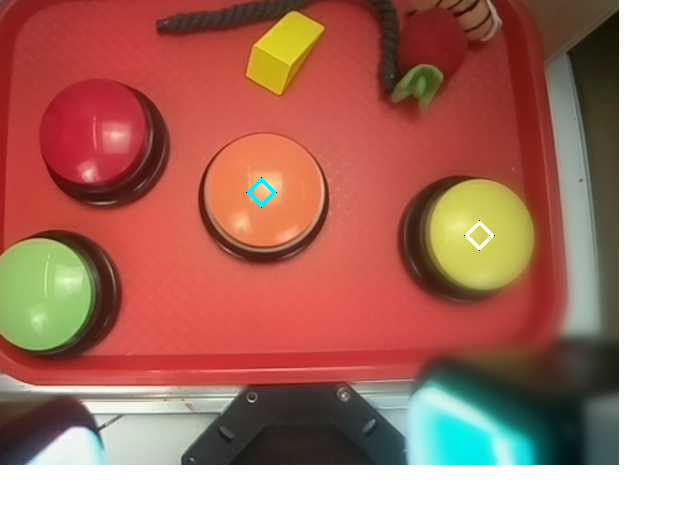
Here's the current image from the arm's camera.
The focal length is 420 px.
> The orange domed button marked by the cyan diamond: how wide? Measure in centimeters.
roughly 8.0 cm
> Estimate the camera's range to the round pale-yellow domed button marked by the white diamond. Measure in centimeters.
25.8 cm.
